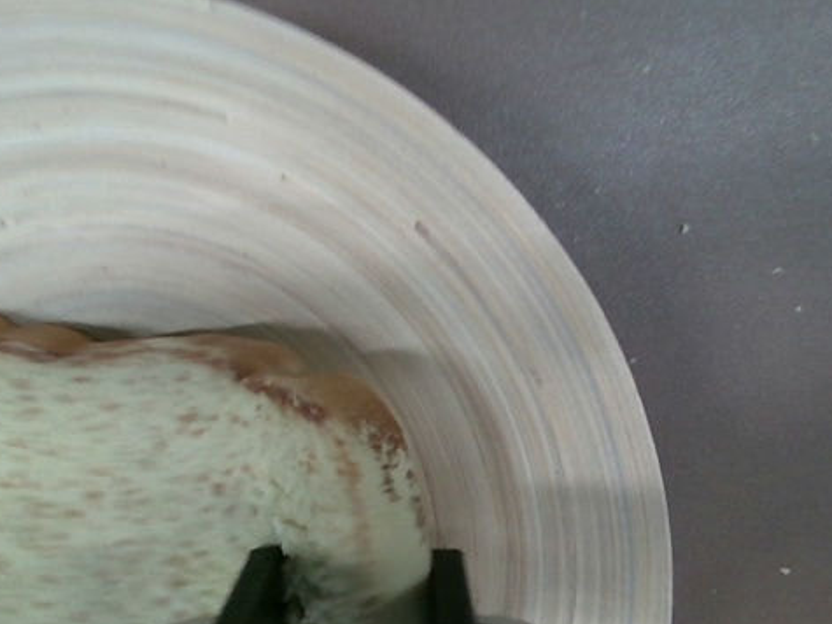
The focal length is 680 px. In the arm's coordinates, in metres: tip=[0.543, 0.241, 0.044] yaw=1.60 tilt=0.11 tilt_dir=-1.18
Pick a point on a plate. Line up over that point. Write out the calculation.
Plate: pixel (139, 156)
Going straight down, the gripper lands at: (353, 586)
Error right in the image ≈ -0.052 m
Error up in the image ≈ 0.103 m
Image right, in the arm's axes = (cos(yaw), sin(yaw)) = (cos(1.60), sin(1.60)) = (-0.029, 1.000)
Image up, in the arm's axes = (-sin(yaw), cos(yaw)) = (-1.000, -0.029)
Move = error right × image right + error up × image up = -0.052 × (-0.029, 1.000) + 0.103 × (-1.000, -0.029) = (-0.101, -0.055) m
Target = tip + move = (0.543, 0.241) + (-0.101, -0.055) = (0.442, 0.186) m
Distance to move = √((-0.101)² + (-0.055)²) = 0.115 m
Lined up before moving (within 0.02 m)? 0.115 ≥ 0.02, so no
